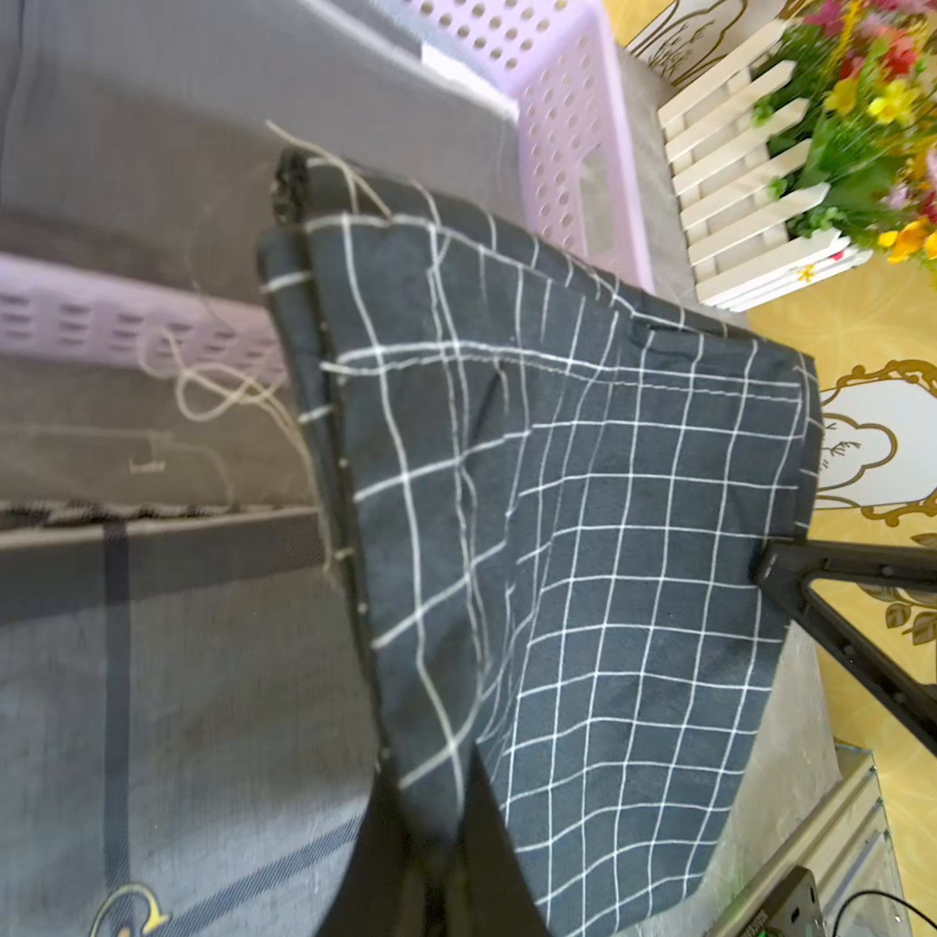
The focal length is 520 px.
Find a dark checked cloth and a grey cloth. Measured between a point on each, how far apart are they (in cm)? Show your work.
Dark checked cloth: pixel (568, 443), depth ≈ 15.2 cm
Grey cloth: pixel (140, 147), depth ≈ 22.1 cm
Gap across the image ≈ 20.0 cm
Depth gap = 22.1 - 15.2 = 6.9 cm
Distance = sqrt(gap across the image^2 + depth gap^2) = sqrt(20.0^2 + 6.9^2) = 21.2 cm
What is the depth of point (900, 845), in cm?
55.8
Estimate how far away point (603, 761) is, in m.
0.183
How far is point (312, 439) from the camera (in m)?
0.073
